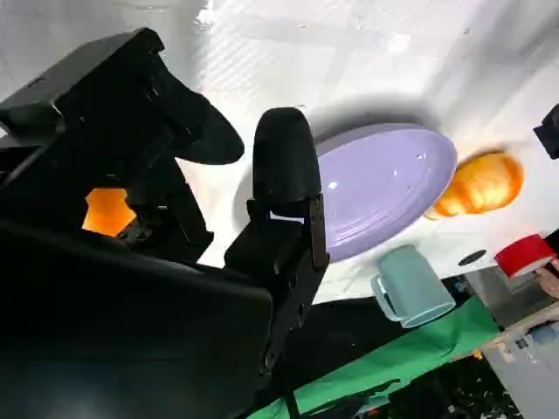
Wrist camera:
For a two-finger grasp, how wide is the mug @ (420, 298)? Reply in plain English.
That'd be about 8.6cm.

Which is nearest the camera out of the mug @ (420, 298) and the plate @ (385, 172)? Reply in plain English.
The plate is the nearer one.

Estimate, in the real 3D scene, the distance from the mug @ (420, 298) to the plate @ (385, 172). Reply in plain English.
~21.2cm

